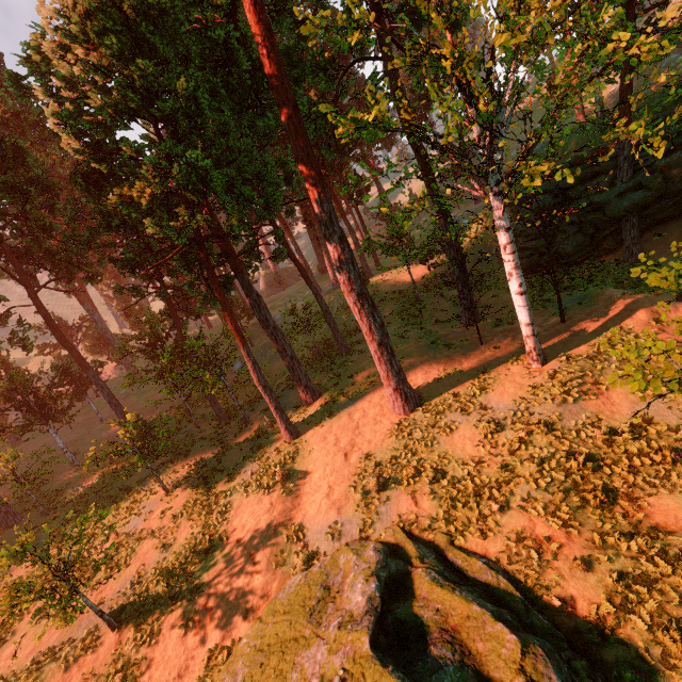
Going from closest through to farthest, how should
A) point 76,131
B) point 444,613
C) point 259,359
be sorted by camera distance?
point 444,613 < point 76,131 < point 259,359

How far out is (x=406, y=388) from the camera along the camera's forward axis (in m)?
16.5

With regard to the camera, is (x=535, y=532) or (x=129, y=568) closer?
(x=535, y=532)

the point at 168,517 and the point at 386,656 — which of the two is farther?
the point at 168,517

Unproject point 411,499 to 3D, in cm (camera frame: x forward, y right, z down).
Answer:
(1265, 263, 587)

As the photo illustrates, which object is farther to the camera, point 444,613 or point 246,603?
point 246,603

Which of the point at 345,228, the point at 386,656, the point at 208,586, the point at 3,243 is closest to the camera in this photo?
the point at 386,656

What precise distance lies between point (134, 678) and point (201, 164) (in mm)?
18015

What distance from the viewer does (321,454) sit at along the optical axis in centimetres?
1716

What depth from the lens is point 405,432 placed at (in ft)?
51.8

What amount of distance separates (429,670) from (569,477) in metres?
7.53

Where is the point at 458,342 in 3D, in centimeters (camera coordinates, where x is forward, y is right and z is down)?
(2109, 728, 10)

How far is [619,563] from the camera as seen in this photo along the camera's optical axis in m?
8.29

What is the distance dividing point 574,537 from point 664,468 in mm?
3757

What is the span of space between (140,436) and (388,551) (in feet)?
68.8

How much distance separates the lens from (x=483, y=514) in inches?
436

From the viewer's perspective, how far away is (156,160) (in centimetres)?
1216

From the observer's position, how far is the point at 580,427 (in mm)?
12297

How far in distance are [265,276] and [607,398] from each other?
5610 centimetres

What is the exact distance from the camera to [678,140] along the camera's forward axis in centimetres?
1847

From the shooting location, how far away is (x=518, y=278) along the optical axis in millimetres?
14508

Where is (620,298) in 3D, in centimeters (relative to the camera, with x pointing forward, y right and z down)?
(1711, 1404, -211)

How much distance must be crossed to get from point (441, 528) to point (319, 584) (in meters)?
4.29
